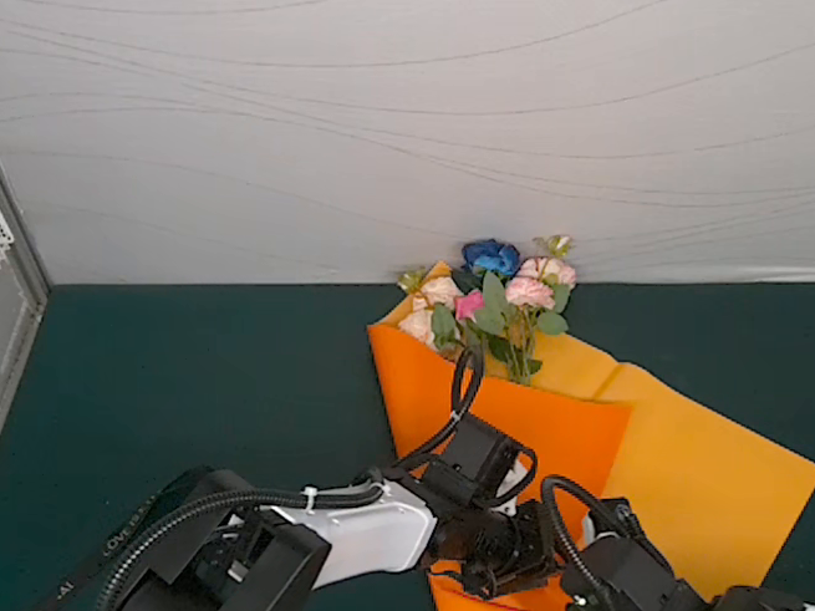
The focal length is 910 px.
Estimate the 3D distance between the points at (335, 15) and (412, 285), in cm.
35.7
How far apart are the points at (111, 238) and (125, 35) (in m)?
0.304
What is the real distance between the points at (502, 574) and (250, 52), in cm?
62.2
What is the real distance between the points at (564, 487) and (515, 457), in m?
0.112
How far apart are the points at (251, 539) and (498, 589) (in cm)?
35.8
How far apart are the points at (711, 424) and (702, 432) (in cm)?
1.4
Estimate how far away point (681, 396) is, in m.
1.137
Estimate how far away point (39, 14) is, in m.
0.967
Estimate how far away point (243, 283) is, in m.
1.248
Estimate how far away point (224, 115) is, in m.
1.058
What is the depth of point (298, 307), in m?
1.221
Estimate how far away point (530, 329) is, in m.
1.166
